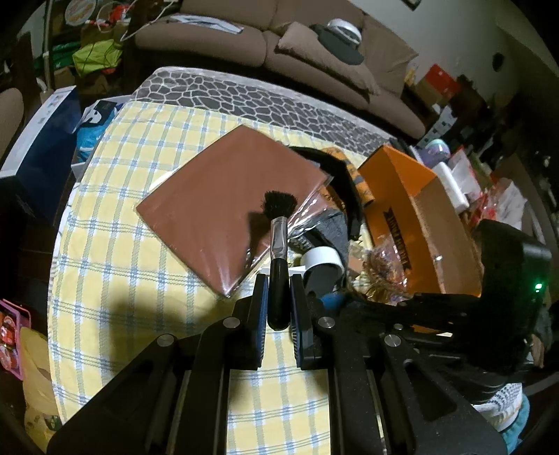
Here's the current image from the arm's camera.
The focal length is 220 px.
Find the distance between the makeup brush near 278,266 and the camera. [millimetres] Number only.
129
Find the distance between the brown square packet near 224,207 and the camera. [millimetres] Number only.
212
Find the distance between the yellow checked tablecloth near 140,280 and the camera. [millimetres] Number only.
168
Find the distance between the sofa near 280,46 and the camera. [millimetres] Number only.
686
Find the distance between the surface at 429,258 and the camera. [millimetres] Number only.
224
